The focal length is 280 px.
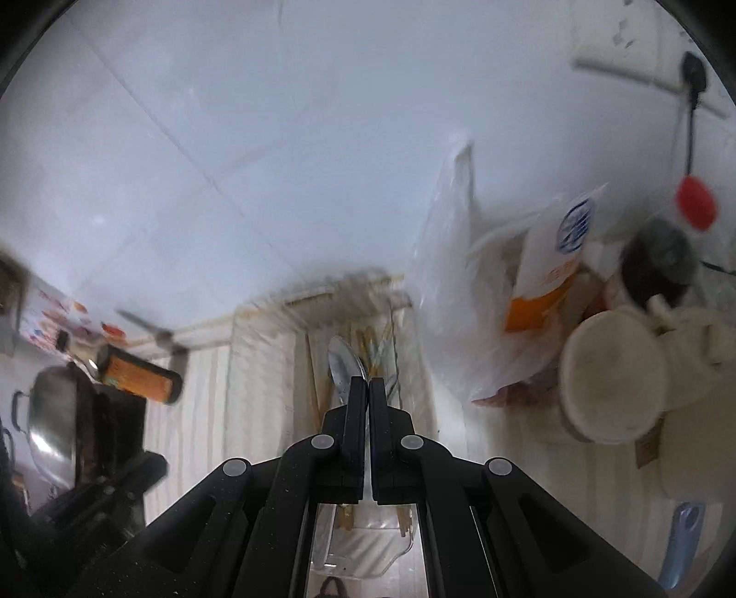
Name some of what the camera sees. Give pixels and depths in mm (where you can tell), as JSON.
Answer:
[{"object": "steel wok", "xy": [50, 414]}, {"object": "steel spoon", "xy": [342, 363]}, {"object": "red-tipped plug", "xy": [696, 204]}, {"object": "round white lid", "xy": [612, 373]}, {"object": "tray", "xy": [349, 556], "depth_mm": 208}]

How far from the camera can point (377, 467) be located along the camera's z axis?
71mm

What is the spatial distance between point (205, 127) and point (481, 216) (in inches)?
7.77

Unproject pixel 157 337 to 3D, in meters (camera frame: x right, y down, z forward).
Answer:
(-0.350, 0.043, 0.380)

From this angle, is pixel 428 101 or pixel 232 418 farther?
pixel 232 418

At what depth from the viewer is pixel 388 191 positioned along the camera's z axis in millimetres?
183

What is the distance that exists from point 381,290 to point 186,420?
359 mm

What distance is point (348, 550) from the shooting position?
0.695ft

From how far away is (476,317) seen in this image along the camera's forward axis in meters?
0.160

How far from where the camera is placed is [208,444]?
1.060 ft

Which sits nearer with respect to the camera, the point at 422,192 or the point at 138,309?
the point at 422,192

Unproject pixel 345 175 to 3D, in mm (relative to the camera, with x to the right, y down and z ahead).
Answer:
(-14, -88, 168)

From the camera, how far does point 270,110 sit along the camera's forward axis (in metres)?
0.119

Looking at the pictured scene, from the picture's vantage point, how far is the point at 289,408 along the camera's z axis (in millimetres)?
305

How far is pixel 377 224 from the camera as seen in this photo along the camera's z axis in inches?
8.35

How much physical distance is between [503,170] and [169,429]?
0.553 m

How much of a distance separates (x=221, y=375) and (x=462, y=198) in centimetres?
37.2
